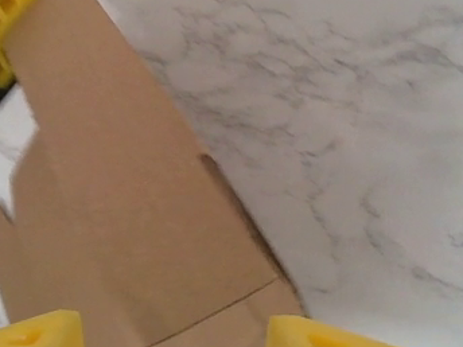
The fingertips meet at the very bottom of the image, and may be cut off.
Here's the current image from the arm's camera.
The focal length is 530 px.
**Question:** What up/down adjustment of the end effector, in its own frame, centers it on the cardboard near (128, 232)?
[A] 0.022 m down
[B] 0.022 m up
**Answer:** [A]

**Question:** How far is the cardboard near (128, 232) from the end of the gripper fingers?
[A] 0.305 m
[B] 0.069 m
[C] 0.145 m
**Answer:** [B]

